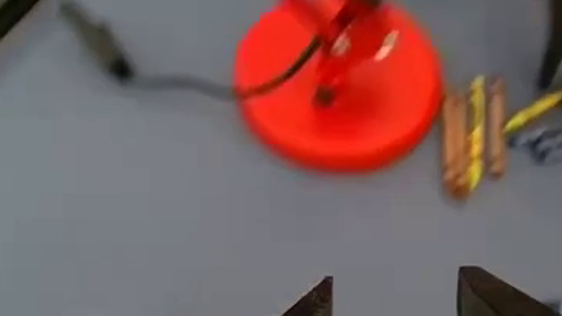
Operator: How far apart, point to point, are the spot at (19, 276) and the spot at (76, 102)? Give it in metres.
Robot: 0.128 m
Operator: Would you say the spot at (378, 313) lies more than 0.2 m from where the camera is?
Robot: yes
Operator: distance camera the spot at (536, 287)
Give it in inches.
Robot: 11.3 in
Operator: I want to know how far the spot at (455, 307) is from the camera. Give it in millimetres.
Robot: 283 mm
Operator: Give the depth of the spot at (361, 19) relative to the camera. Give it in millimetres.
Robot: 281 mm
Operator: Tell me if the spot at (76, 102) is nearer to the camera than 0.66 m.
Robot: yes
